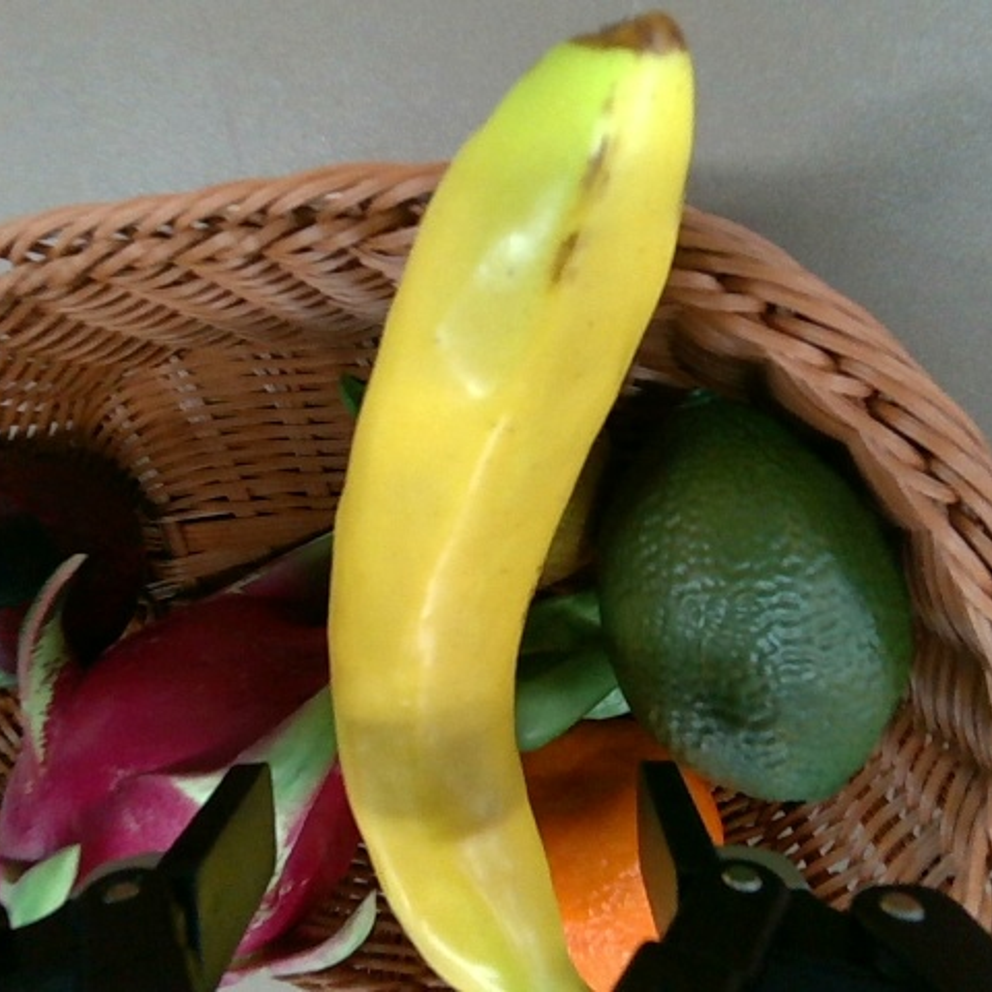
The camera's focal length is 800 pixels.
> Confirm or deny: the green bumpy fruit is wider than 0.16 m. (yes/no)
No.
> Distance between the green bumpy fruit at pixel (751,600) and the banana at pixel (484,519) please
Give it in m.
0.054 m.
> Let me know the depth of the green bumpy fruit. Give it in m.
0.150 m.
